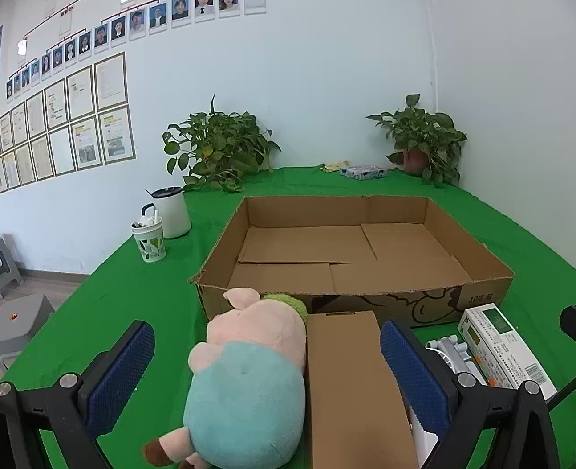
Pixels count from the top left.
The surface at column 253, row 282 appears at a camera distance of 44 centimeters.
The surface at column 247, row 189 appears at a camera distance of 100 centimeters.
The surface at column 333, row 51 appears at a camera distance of 113 centimeters.
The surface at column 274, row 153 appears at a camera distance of 136 centimeters.
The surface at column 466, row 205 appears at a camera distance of 81 centimeters.
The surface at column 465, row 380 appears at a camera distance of 6 centimeters.
